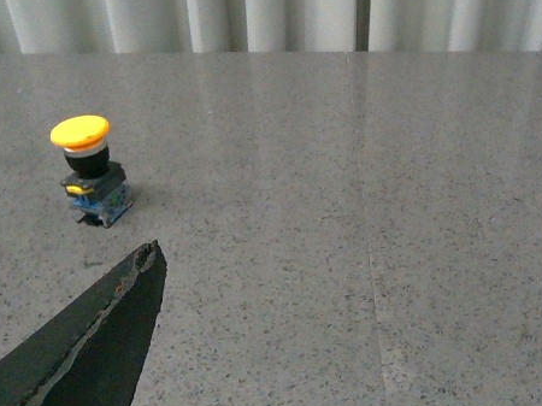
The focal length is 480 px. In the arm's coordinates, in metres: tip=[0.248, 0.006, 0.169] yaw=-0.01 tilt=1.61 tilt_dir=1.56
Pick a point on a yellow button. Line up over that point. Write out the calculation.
Yellow button: pixel (89, 168)
Going straight down, the gripper lands: below the picture
Gap right in the picture ~ -0.161 m
Gap up in the picture ~ 0.209 m
Picture right, in the arm's axes = (cos(yaw), sin(yaw)) = (cos(-0.01), sin(-0.01)) = (1.000, -0.010)
Picture up, in the arm's axes = (-sin(yaw), cos(yaw)) = (0.010, 1.000)
Move = gap right * picture right + gap up * picture up = -0.161 * (1.000, -0.010) + 0.209 * (0.010, 1.000) = (-0.159, 0.211) m
Target = tip + move = (0.248, 0.006) + (-0.159, 0.211) = (0.089, 0.217) m
Length of the move = sqrt((-0.159)**2 + 0.211**2) = 0.264 m
Lined up already (within 0.02 m)? 0.264 >= 0.02, so no
